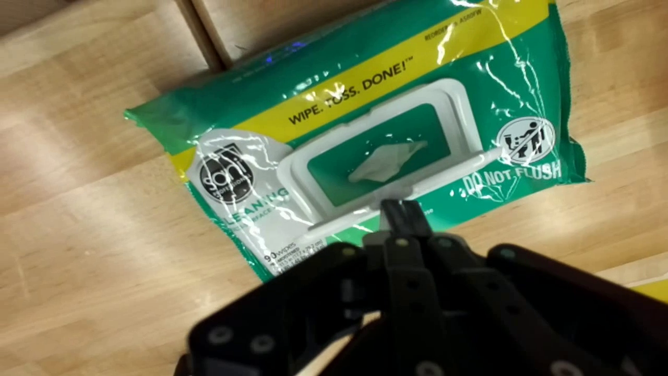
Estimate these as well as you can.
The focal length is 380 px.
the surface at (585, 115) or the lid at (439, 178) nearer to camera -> The lid at (439, 178).
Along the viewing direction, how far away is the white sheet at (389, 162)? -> 215mm.
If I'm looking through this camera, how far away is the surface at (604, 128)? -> 263mm.
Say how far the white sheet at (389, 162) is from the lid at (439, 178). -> 29mm.
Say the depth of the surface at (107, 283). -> 307mm.
